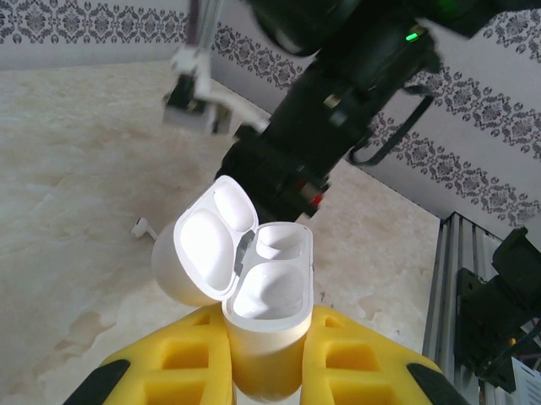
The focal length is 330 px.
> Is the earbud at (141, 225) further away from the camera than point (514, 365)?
No
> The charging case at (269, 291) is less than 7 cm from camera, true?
No
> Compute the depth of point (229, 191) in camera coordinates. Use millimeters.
112 mm
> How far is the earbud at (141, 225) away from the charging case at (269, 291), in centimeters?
30.8 cm
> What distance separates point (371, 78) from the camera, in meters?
0.195 m
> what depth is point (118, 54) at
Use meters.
0.674 m
